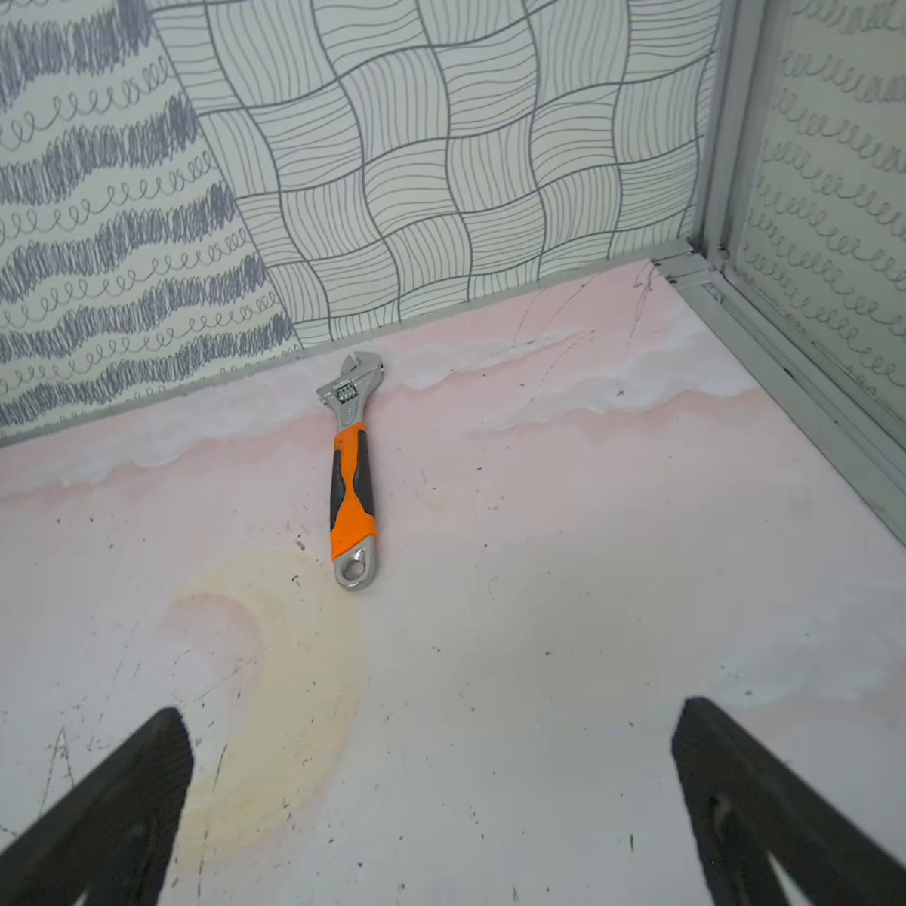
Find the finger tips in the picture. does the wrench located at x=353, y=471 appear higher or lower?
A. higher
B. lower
A
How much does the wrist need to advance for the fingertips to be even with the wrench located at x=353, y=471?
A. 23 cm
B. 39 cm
A
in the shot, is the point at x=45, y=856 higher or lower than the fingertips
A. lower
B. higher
A
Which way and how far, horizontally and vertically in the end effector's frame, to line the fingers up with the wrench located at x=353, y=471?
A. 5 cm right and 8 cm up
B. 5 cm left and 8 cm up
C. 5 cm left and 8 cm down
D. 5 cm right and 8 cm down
C
